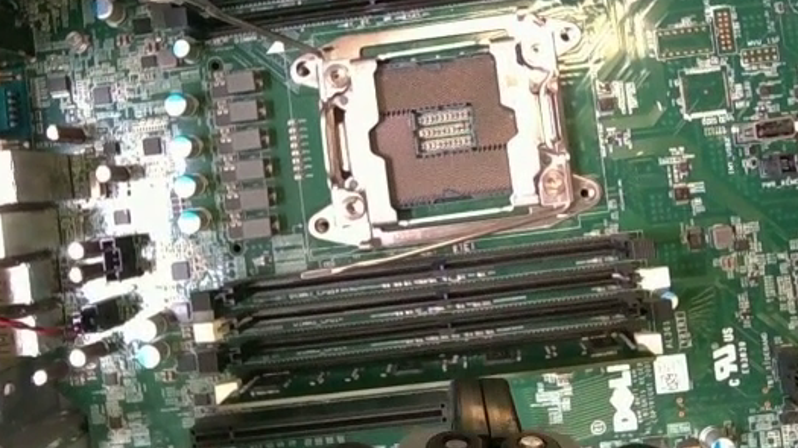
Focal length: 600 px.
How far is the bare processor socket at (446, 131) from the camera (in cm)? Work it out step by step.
Physical span ~ 8.3 cm
Endpoints: (324, 147), (563, 117)
Apparent span = sqrt((563 - 324)**2 + (147 - 117)**2) = 241 px
Distance = focal length * physical span / apparent span = 600 * 8.3 / 241 = 20.7 cm
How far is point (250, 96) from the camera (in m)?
0.215
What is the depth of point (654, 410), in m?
0.208
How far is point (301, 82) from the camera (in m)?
0.214
